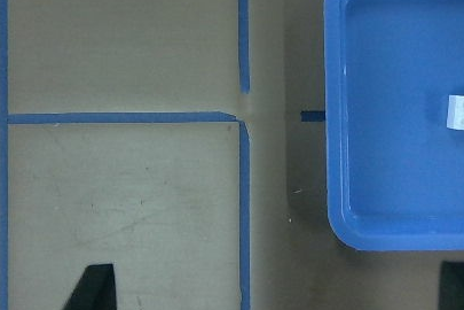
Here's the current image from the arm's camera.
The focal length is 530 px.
Q1. Left or right: where is the blue tray at (423, 32) relative to the jaws? Return JSON.
A1. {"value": "right"}

Q2. what's the forward distance to the blue tray at (423, 32) from the fingertips along the approach axis
Give it in inches. Return JSON.
A2. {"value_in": 14.7}

Q3. Looking at this wrist-camera photo, should the end effector go up or down to be pointed right at the blue tray at (423, 32)? Return JSON.
A3. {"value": "up"}

